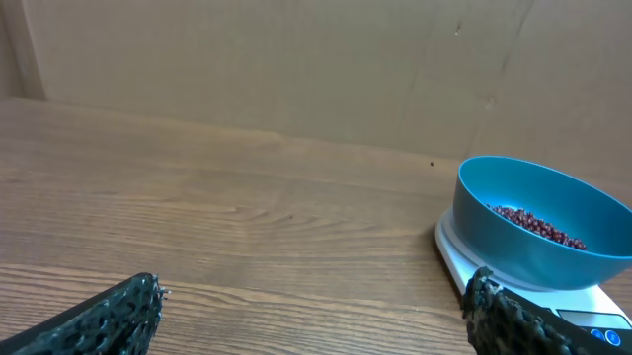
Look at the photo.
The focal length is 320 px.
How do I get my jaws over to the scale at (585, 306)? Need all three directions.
Right by 25.8 cm, down by 17.3 cm, forward by 15.0 cm
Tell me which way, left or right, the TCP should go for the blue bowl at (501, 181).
Right
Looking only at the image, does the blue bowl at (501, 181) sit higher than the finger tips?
Yes
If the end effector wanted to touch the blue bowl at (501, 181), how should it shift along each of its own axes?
Right by 22.7 cm, down by 10.5 cm, forward by 28.2 cm
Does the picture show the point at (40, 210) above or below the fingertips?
Above
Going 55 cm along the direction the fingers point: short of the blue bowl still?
No
